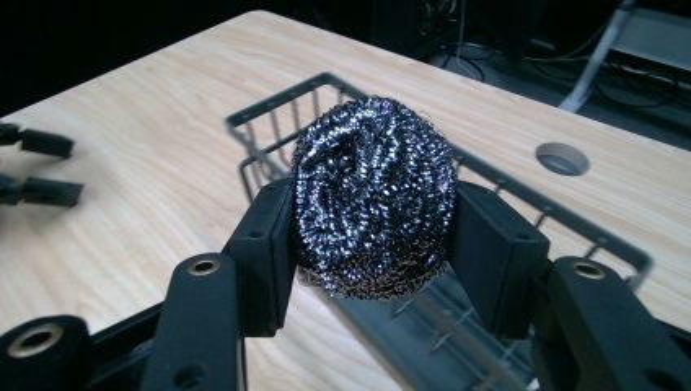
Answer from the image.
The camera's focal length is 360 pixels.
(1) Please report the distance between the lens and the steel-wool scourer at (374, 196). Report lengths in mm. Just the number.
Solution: 88
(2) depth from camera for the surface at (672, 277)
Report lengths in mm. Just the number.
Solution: 258
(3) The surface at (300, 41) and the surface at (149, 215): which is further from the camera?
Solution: surface at (300, 41)
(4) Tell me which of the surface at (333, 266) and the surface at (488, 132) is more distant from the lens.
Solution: surface at (488, 132)
